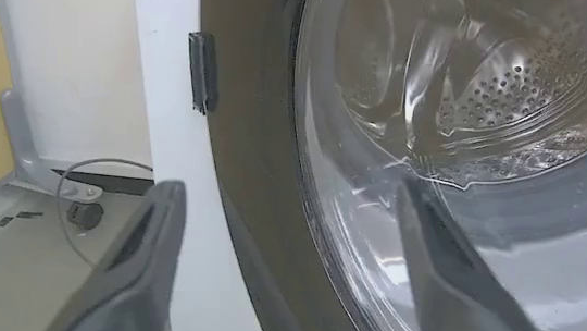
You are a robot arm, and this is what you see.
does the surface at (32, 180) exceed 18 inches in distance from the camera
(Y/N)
Y
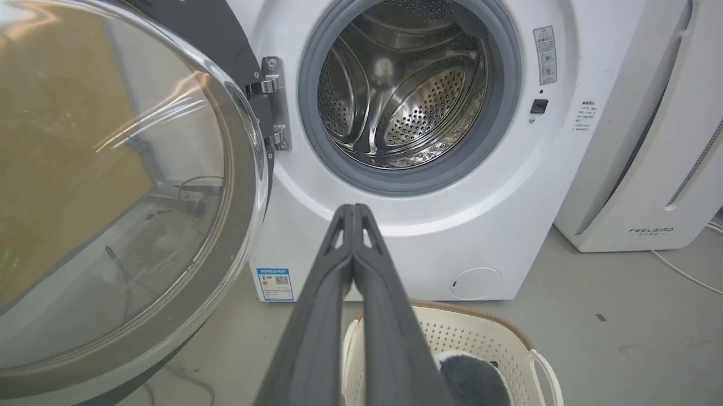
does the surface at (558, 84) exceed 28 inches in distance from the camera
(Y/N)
N
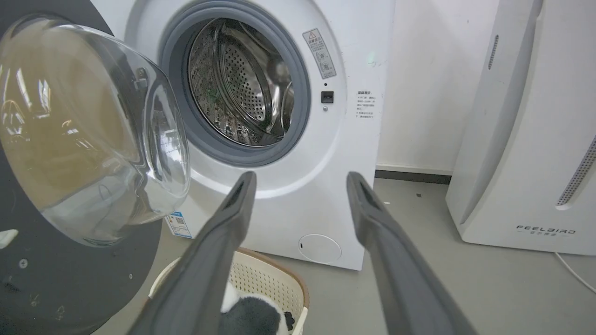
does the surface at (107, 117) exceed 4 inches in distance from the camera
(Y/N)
Y
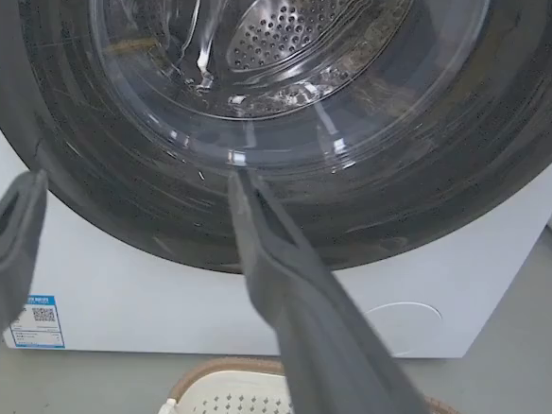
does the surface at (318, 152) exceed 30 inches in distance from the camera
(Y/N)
N
